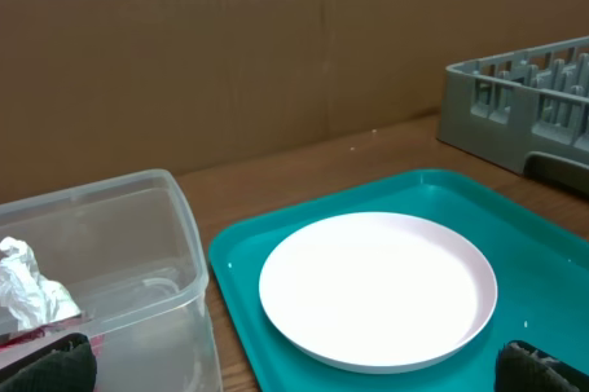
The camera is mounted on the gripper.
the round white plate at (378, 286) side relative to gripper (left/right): right
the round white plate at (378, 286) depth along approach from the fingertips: 22 cm
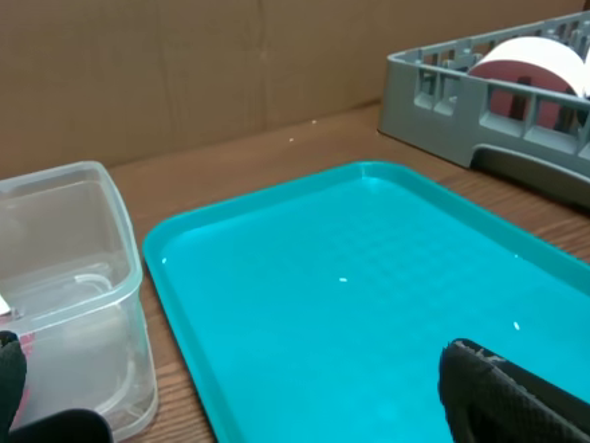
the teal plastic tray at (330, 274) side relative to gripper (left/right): right
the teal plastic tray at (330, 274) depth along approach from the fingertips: 23 cm
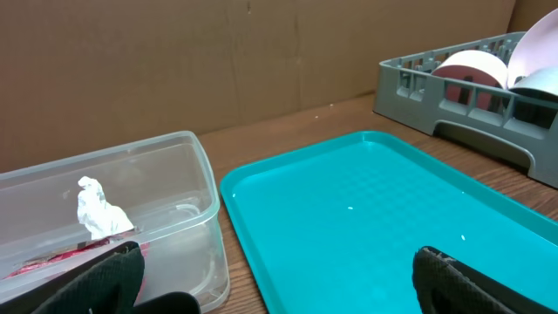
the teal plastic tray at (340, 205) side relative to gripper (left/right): right
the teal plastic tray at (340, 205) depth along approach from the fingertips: 23 cm
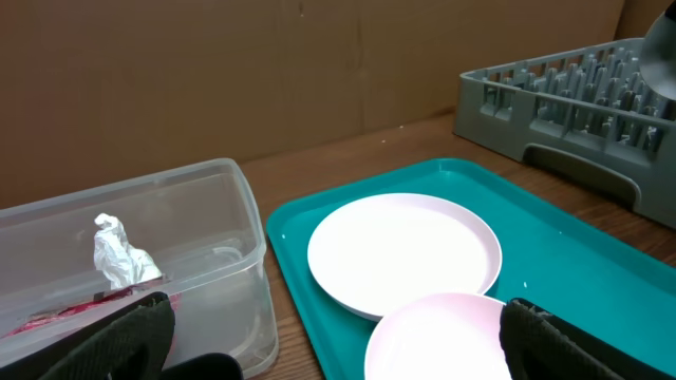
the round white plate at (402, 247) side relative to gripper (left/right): right
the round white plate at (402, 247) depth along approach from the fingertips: 23 cm
